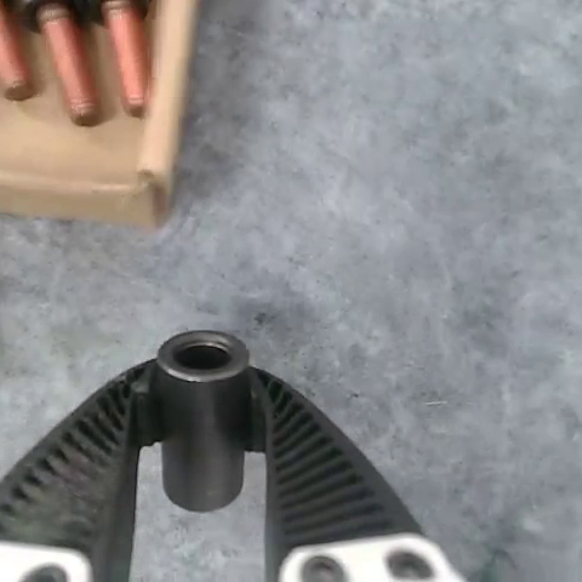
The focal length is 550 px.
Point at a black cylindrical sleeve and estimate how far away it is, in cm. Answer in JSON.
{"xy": [204, 429], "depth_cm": 11.3}
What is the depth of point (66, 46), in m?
0.156
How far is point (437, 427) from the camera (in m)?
0.151
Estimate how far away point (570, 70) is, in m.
0.181
